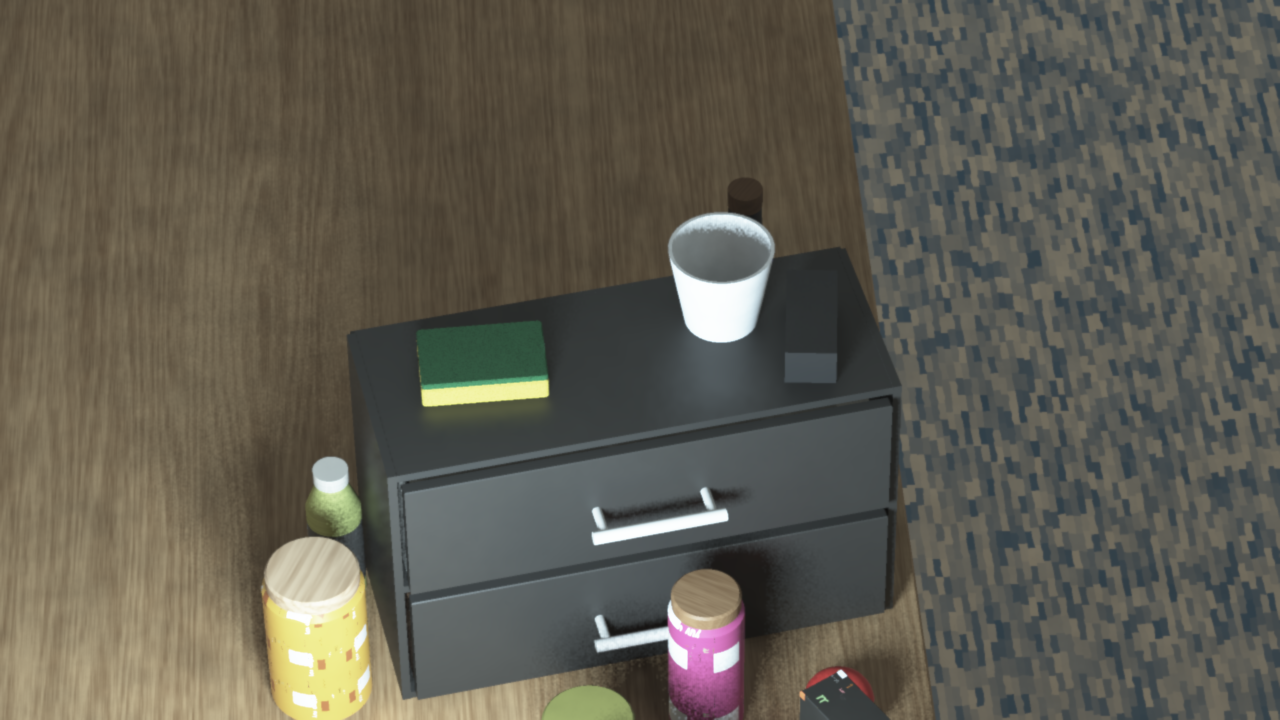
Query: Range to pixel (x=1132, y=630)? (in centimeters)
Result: 510 cm
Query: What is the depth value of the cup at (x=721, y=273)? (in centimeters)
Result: 380 cm
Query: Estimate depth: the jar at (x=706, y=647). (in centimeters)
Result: 372 cm
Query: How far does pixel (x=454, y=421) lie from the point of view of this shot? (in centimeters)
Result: 371 cm
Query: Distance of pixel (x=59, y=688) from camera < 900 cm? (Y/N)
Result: Y
